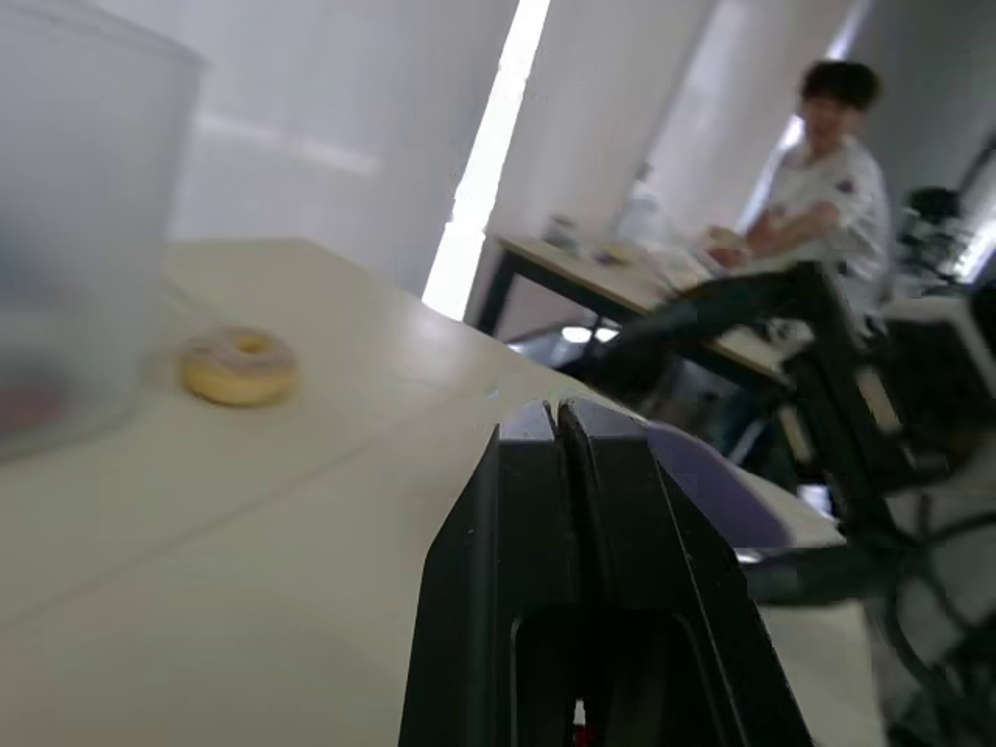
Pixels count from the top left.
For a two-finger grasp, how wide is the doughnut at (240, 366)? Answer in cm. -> 8.6cm.
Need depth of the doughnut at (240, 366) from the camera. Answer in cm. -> 44.0cm.
